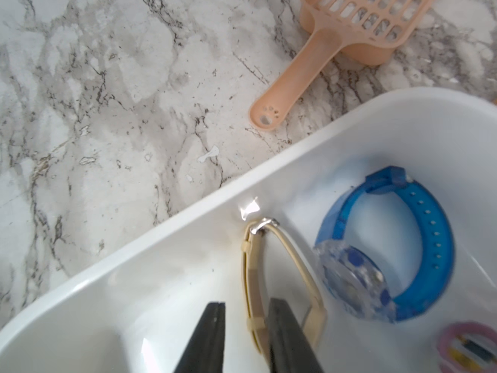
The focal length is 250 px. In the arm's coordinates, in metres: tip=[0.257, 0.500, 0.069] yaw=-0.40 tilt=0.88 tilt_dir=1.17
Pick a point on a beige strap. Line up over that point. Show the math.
Beige strap: at (254, 301)
Spot straight below the gripper: (239, 310)
Error right in the picture ~ 0.008 m
Error up in the picture ~ 0.004 m
Picture right, in the arm's axes = (cos(yaw), sin(yaw)) = (cos(-0.40), sin(-0.40)) = (0.921, -0.389)
Picture up, in the arm's axes = (-sin(yaw), cos(yaw)) = (0.389, 0.921)
Move = error right * picture right + error up * picture up = 0.008 * (0.921, -0.389) + 0.004 * (0.389, 0.921) = (0.009, 0.001) m
Target = tip + move = (0.257, 0.500) + (0.009, 0.001) = (0.266, 0.501) m
Distance to move = sqrt(0.009**2 + 0.001**2) = 0.009 m
Already lined up (within 0.02 m)? 0.009 < 0.02, so yes
